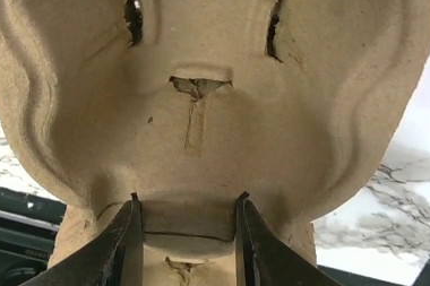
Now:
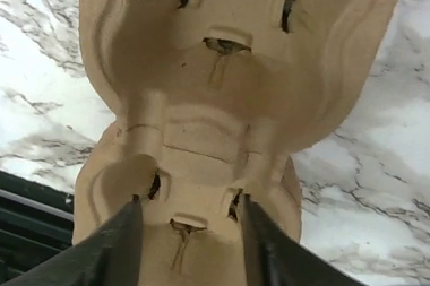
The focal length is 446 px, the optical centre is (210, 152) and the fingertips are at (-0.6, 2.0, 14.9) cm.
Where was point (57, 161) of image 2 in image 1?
[12, 159]
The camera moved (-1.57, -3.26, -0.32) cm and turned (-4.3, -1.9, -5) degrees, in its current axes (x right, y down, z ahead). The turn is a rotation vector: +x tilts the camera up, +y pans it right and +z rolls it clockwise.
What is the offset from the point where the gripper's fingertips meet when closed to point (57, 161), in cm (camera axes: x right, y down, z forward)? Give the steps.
Same point in image 1: (12, 159)
Lens distortion: small
Without the rotation = (12, 159) rotated by (4.3, 1.9, 5) degrees = (30, 109)
Disparity in y = 109 − 161 = -52 px
Pixels from centre = 109 − 152 = -43 px
Depth = (focal length × move down − pixels from centre × move ahead) ÷ disparity = (446 × (-3.26) − (-43) × (-0.32)) ÷ (-52) = (-1453.96 − 13.76) ÷ (-52) = -1467.72 ÷ (-52) = 28.2 cm
Right of the camera = (x − centre x) × depth ÷ focal length = (57 − 210) × 28.2 ÷ 446 = -9.7 cm
Down from the camera = (y − centre y) × depth ÷ focal length = (161 − 152) × 28.2 ÷ 446 = 0.6 cm
Offset = (right, down, depth) − fingertips = (-9.7, 0.6, 28.2) − (-0.6, 2.0, 14.9) = (-9.1, -1.4, 13.3) cm
Between the fingers? no
